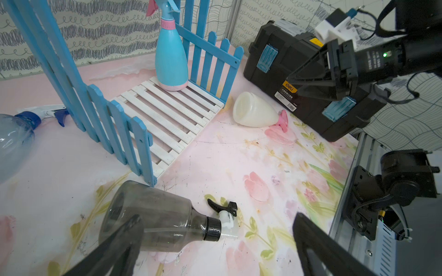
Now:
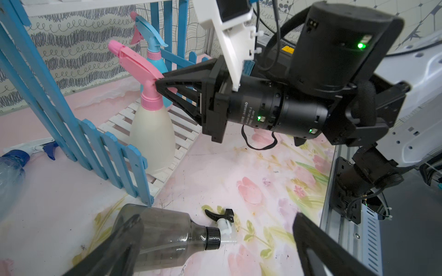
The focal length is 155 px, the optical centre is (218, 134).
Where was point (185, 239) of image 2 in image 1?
[184, 226]
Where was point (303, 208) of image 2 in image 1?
[312, 213]
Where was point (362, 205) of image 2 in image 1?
[379, 221]
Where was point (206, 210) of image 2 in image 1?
[208, 200]
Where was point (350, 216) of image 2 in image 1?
[362, 230]
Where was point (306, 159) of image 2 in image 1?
[321, 162]
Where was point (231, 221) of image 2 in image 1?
[234, 215]
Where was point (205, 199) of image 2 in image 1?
[209, 188]
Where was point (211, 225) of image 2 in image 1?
[213, 215]
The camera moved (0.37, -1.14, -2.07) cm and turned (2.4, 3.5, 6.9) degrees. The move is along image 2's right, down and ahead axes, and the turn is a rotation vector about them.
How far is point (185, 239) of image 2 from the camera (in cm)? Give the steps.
Match in image 1: (184, 226)
Lens distortion: small, but non-square pixels can throw off triangulation
Estimated depth ≈ 22.8 cm
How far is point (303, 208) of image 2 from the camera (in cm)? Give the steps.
Match in image 1: (312, 213)
Lens distortion: small, but non-square pixels can throw off triangulation
Estimated depth ≈ 37.6 cm
